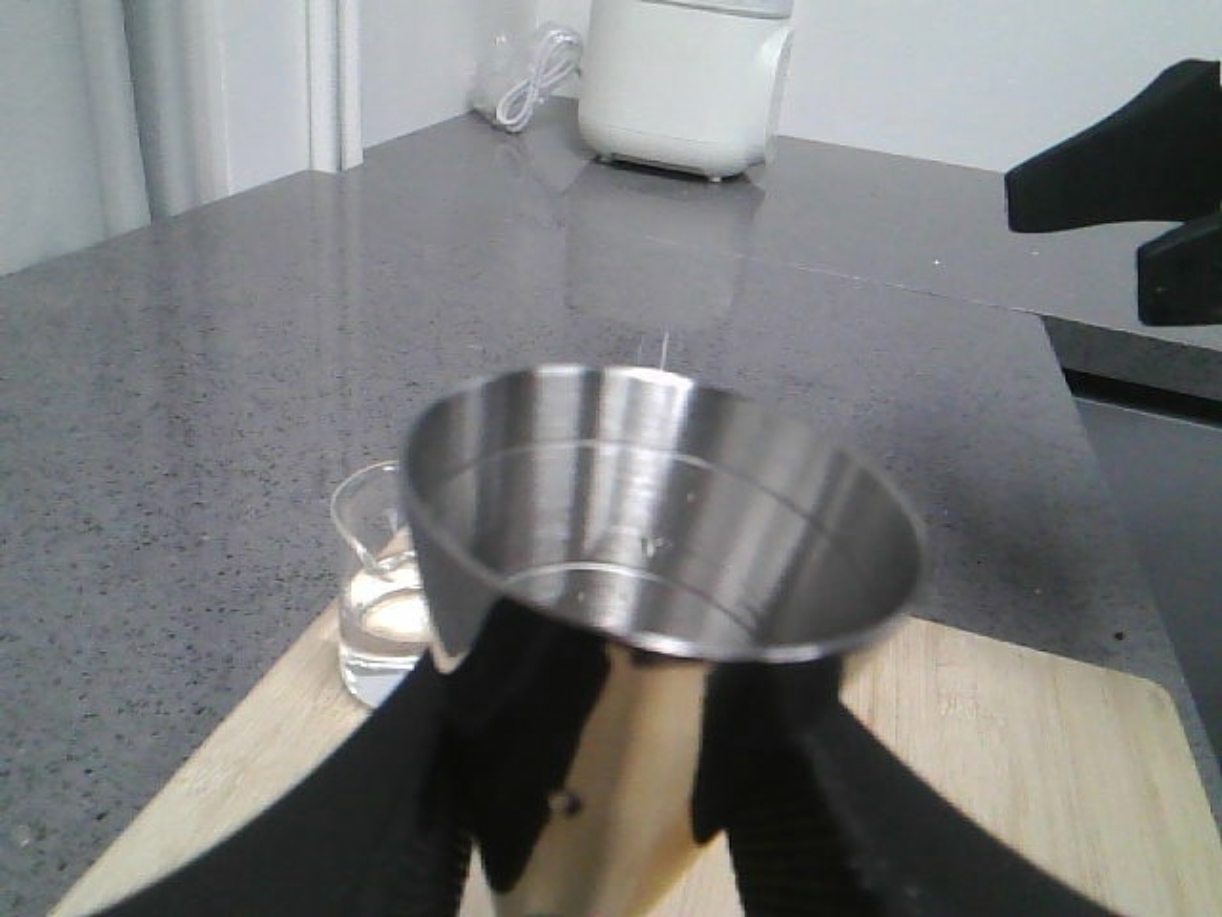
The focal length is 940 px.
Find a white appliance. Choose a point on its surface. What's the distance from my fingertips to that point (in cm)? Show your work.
Where the fingertips would meet: at (608, 688), depth: about 11.6 cm
White appliance: at (680, 75), depth: about 92.9 cm
Forward = object depth - fingertip depth = 92.9 - 11.6 = 81.3 cm
Right of the fingertips: about 6.8 cm
Down from the fingertips: about -37.2 cm
Distance = sqrt(forward^2 + right^2 + down^2) = sqrt(81.3^2 + 6.8^2 + (-37.2)^2) = 89.7 cm
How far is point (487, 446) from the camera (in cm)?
9.6
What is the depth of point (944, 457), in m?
0.50
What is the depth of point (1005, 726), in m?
0.30
